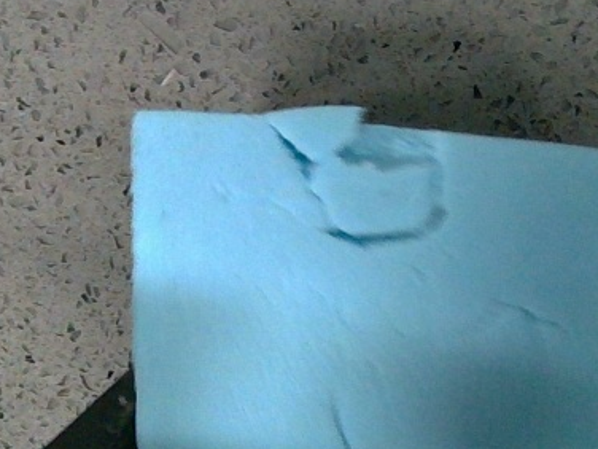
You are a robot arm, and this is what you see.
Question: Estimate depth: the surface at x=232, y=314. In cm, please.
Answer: The camera is 7.4cm from the surface at x=232, y=314.

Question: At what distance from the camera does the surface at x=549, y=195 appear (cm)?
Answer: About 6.7cm from the camera.

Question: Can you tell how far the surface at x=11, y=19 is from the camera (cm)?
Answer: Estimated at 13.3cm.

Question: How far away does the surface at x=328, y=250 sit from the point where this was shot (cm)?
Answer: The surface at x=328, y=250 sits about 7.1cm away.

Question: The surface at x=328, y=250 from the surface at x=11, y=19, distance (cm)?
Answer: Roughly 10.0cm in a straight line.

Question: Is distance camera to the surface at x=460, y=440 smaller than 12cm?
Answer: Yes

